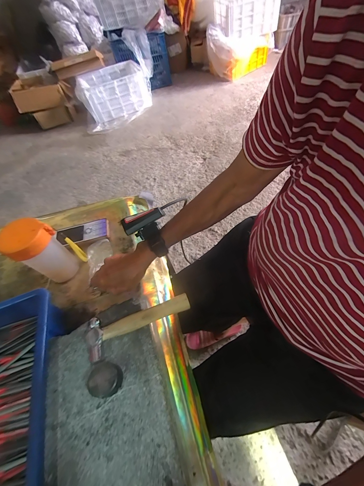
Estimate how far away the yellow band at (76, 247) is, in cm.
43.3
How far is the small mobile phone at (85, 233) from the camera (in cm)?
50.0
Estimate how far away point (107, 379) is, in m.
0.275
